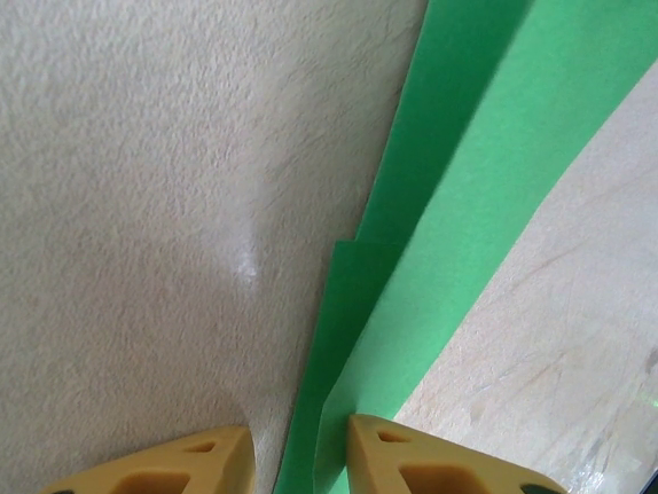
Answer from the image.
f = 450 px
Input: Is the paper seen at <493, 171> at a distance of less than 0.2 m from the tips of the gripper fingers?
A: No
B: Yes
Output: B: Yes
